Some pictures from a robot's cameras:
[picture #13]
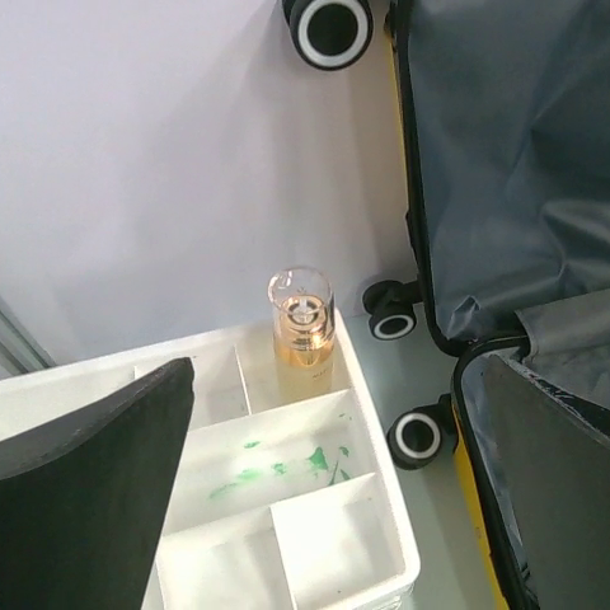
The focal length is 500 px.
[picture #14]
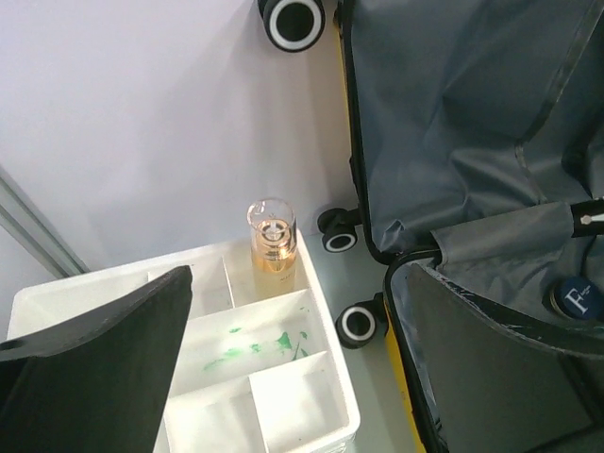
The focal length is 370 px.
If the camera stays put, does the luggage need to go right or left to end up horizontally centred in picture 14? Left
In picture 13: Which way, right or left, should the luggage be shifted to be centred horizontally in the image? Left
